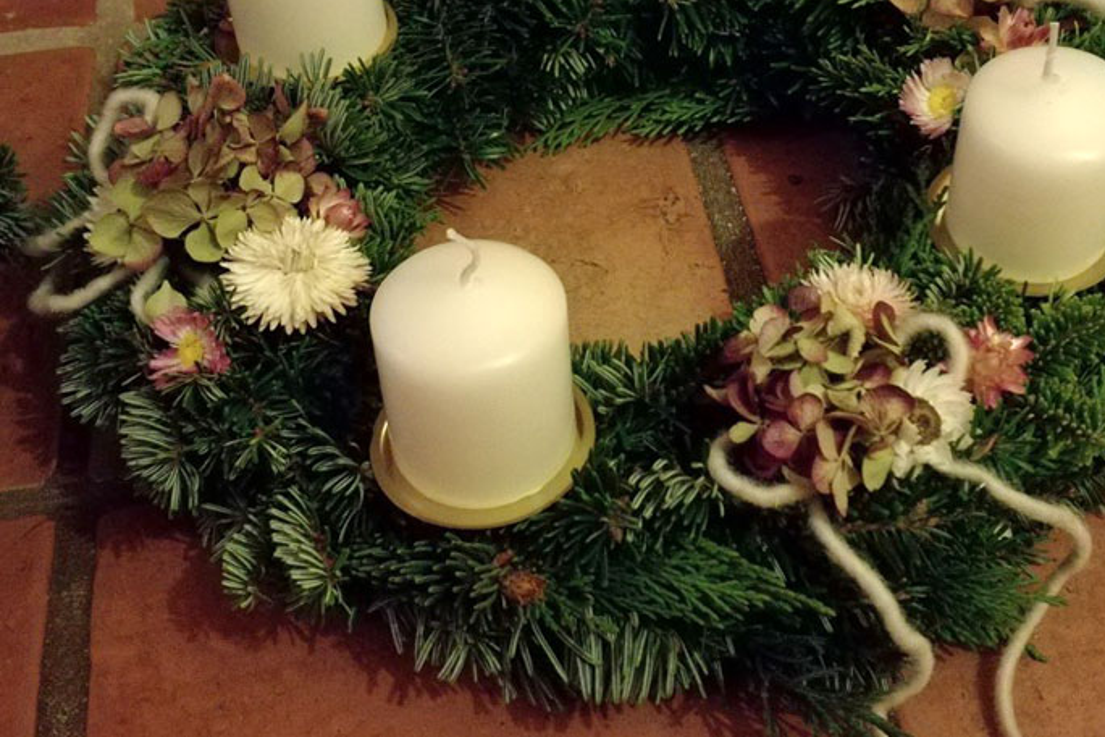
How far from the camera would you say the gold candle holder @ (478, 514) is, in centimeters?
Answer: It's roughly 69.5 centimeters from the lens.
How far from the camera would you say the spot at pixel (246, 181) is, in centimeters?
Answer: It's roughly 74.7 centimeters from the lens.
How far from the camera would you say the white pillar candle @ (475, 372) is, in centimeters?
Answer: It's roughly 66.9 centimeters from the lens.
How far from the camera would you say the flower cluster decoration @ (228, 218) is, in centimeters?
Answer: It's roughly 74.2 centimeters from the lens.
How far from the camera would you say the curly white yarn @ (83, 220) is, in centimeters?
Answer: It's roughly 76.1 centimeters from the lens.
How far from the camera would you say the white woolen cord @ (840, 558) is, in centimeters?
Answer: It's roughly 67.6 centimeters from the lens.
